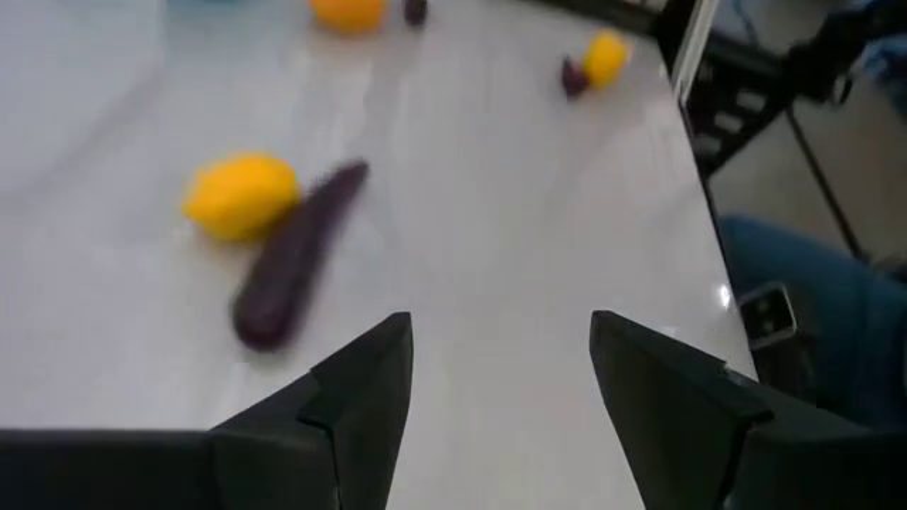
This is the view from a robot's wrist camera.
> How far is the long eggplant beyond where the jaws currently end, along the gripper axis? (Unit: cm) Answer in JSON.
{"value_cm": 15.1}
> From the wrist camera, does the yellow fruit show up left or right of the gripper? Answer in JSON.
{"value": "left"}
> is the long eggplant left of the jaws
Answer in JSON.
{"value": true}
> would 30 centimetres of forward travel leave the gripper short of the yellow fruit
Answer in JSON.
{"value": false}
